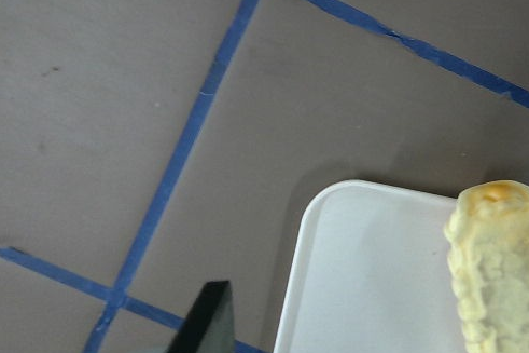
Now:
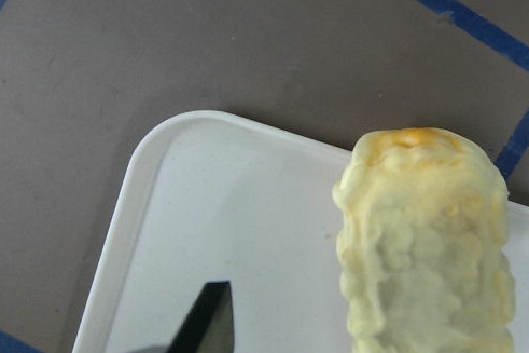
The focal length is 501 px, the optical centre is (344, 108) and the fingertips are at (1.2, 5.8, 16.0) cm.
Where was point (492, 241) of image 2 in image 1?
out of view
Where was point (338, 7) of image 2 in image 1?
[429, 97]
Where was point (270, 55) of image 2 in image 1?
[385, 136]
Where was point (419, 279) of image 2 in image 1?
[507, 283]
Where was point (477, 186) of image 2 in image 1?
out of view
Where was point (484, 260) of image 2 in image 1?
out of view
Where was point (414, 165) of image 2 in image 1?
[499, 213]
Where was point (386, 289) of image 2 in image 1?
[486, 292]
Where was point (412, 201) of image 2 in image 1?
[500, 237]
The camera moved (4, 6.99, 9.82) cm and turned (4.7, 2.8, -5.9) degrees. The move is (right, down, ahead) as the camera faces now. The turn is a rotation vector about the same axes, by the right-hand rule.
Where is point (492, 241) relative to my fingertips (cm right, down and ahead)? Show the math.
Same point in image 1: out of view, so can't triangulate
Estimated depth ≈ 18.5 cm
Right of the camera = (x − centre x) × depth / focal length = (492 − 344) × 18.5 / 501 = 5.5 cm
Down from the camera = (y − centre y) × depth / focal length = (241 − 108) × 18.5 / 501 = 4.9 cm
Offset = (right, down, depth) − fingertips = (5.5, 4.9, 18.5) − (1.2, 5.8, 16.0) = (4.3, -0.9, 2.5) cm
Between the fingers? no
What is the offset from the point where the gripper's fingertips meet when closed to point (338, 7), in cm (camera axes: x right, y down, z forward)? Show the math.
Same point in image 1: (429, 97)
Lens distortion: small
Without the rotation = (429, 97) rotated by (-4.7, -2.8, 5.9) degrees = (403, 146)
Shift in y = 146 − 7 = 139 px
Pixels from centre = 146 − 108 = 38 px
Depth = (focal length × move down − pixels from centre × move ahead) / shift = (501 × 6.99 − 38 × 9.82) / 139 = (3501.99 − 373.16) / 139 = 3128.83 / 139 = 22.5 cm
Right of the camera = (x − centre x) × depth / focal length = (338 − 344) × 22.5 / 501 = -0.3 cm
Down from the camera = (y − centre y) × depth / focal length = (7 − 108) × 22.5 / 501 = -4.5 cm
Offset = (right, down, depth) − fingertips = (-0.3, -4.5, 22.5) − (1.2, 5.8, 16.0) = (-1.5, -10.3, 6.5) cm
Between the fingers? no
